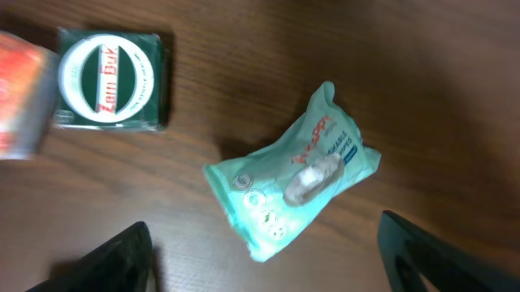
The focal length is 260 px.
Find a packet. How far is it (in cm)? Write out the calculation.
Location: (275, 186)
Opposite edges: (228, 218), (356, 128)
Size in pixels = √((356 - 228)² + (218 - 128)²) = 156 px
Actual size ≈ 10.6 cm
Distance from the camera = focal length · actual size / size in pixels = 260 · 10.6 / 156 = 17.7 cm
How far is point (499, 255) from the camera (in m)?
0.224
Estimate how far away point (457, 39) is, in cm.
22.7
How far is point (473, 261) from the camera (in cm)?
6.1
